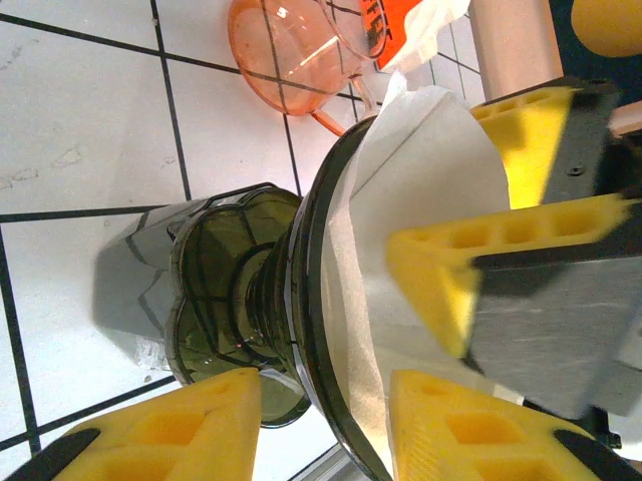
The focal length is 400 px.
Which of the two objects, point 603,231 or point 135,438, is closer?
point 135,438

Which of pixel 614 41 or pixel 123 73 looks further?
pixel 614 41

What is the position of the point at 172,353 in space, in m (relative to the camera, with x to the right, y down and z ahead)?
(-0.050, 0.038, 0.135)

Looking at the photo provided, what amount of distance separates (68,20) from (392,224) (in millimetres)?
219

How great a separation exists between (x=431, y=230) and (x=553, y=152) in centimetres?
8.6

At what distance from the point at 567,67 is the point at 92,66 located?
0.725 m

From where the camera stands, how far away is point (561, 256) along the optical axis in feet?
0.281

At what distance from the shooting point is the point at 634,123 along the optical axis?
2.012 ft

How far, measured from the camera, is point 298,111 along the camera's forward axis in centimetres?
32.9

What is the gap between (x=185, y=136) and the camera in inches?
10.16

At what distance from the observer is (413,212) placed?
4.89 inches

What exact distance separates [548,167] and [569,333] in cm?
9.9

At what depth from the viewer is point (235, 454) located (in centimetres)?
7.1

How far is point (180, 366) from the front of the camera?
135mm

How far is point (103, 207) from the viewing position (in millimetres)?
216

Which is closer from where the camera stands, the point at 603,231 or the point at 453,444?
the point at 453,444

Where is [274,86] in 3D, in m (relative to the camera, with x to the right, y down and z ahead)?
(-0.036, -0.126, 0.319)

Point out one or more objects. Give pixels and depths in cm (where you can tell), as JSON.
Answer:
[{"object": "orange funnel", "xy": [286, 50], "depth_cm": 33.5}, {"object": "dark glass dripper", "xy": [235, 300]}, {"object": "paper filter", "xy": [421, 150], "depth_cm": 11.7}]
